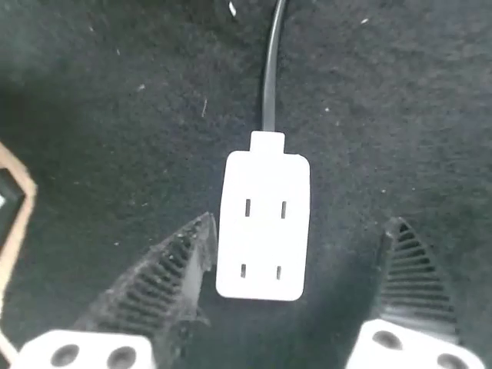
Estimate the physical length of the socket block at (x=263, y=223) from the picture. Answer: ~6cm.
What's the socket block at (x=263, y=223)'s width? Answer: ~3cm.
